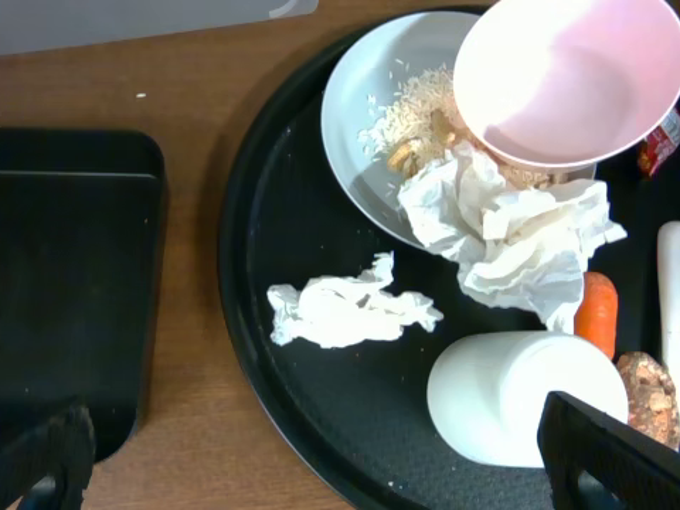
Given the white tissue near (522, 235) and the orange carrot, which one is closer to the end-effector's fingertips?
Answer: the white tissue
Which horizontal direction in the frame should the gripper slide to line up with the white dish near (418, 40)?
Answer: right
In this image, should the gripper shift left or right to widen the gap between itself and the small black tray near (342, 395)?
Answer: left
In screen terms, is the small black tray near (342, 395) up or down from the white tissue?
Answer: down
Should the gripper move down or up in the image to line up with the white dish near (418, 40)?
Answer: up
